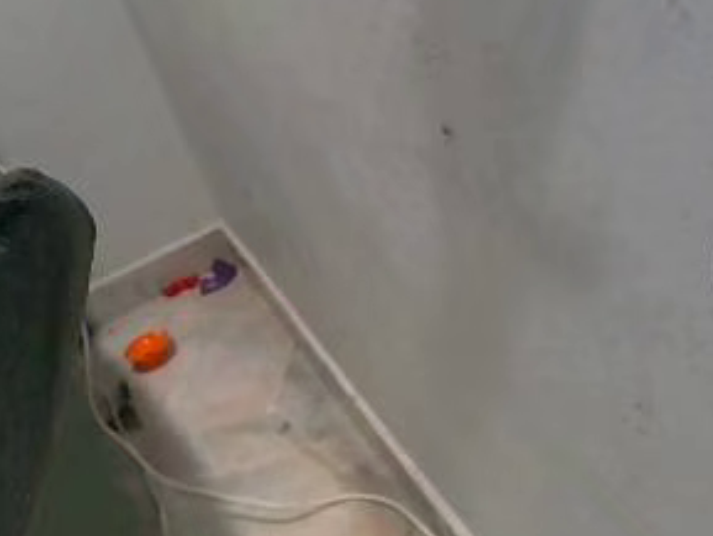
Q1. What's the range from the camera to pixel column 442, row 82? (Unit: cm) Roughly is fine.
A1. 53

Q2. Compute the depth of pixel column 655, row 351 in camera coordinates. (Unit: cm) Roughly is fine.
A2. 44

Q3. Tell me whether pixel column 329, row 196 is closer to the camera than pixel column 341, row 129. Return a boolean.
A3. False

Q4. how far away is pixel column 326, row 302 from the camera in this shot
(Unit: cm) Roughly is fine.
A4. 115

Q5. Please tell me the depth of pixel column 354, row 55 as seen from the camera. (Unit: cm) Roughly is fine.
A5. 64

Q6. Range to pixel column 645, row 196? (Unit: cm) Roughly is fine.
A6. 39

